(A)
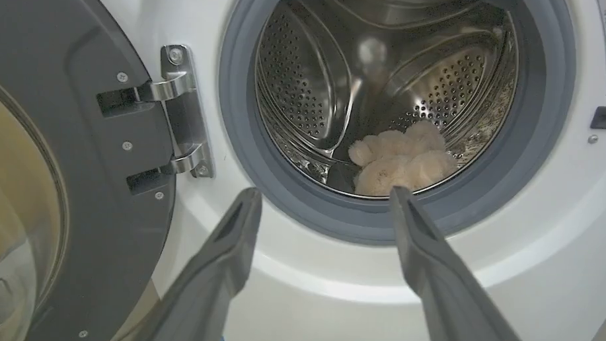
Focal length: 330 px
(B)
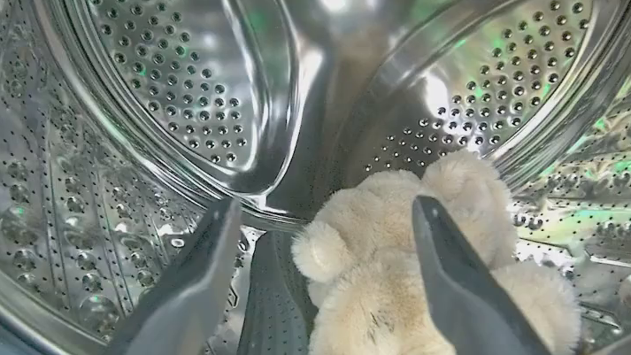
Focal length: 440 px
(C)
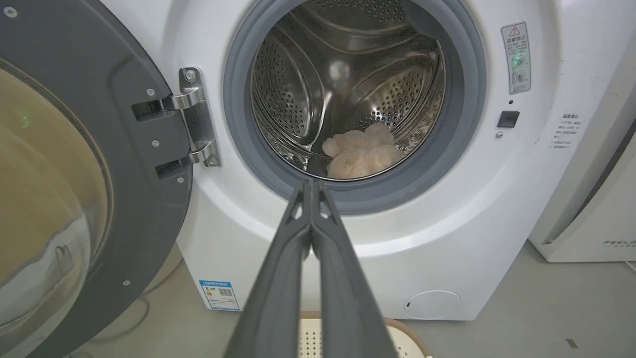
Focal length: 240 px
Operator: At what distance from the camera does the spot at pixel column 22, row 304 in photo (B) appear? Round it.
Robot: Looks like 16 cm.
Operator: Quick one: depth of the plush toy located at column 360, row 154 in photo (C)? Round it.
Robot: It's 55 cm away.
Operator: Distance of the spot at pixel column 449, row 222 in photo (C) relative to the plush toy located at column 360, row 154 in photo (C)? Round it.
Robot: approx 23 cm
